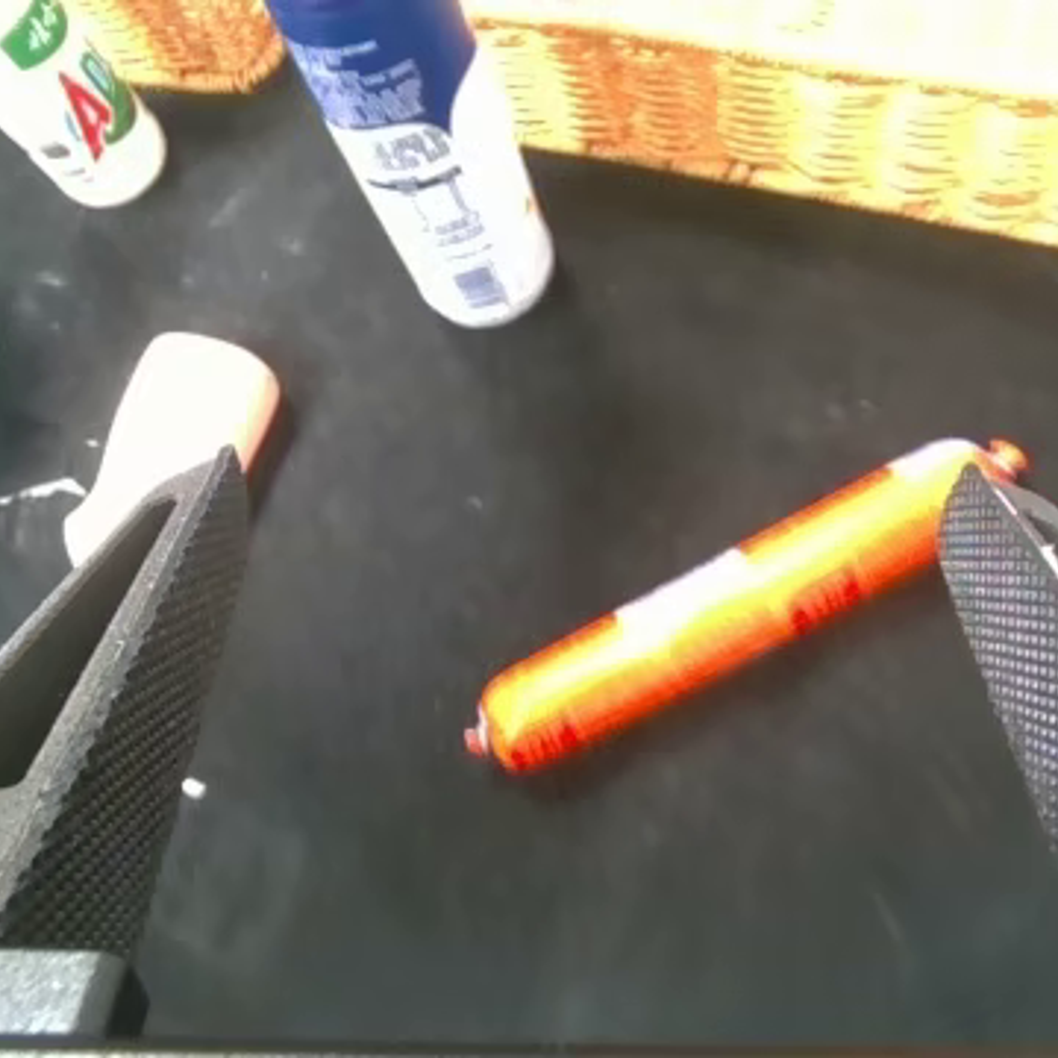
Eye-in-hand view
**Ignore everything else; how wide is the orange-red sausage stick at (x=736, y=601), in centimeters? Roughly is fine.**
3 cm or so.

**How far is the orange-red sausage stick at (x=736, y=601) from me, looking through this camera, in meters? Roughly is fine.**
The depth is 0.27 m.

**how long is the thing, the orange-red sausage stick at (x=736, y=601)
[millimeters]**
It's about 177 mm long.

